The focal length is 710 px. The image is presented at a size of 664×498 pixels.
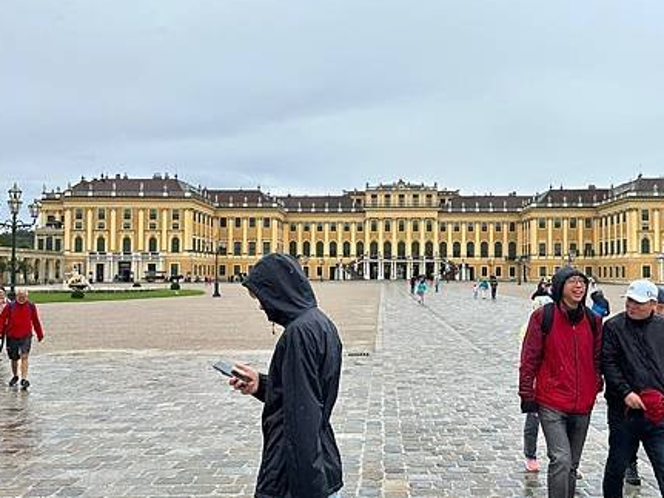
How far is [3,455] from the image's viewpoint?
6.92 meters

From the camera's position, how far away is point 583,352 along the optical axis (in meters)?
4.61

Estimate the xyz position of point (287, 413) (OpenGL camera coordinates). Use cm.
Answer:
(-17, -65, -281)

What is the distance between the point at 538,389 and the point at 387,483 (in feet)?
6.05

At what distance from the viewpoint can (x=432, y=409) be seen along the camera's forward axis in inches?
355

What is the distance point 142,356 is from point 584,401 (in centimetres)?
1148

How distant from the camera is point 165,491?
5815 mm

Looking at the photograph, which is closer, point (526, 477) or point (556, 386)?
point (556, 386)

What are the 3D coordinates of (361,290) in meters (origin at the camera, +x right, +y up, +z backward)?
(2.47, -3.51, -59.63)

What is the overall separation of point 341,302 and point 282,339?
115ft

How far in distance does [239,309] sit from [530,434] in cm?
2681

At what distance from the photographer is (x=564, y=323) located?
15.3 feet

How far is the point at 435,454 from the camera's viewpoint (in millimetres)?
6878

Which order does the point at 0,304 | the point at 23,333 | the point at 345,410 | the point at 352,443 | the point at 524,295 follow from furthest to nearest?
1. the point at 524,295
2. the point at 0,304
3. the point at 23,333
4. the point at 345,410
5. the point at 352,443

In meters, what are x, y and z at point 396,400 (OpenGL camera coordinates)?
(0.88, -2.06, -9.67)

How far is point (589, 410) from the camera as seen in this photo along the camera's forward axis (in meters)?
4.60

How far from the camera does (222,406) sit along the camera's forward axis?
9.41 meters

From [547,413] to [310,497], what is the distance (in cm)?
237

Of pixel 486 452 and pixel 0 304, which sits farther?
pixel 0 304

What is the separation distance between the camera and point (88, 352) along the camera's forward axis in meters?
15.4

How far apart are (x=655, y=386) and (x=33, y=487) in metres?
4.83

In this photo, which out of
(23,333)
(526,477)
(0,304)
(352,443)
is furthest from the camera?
(0,304)
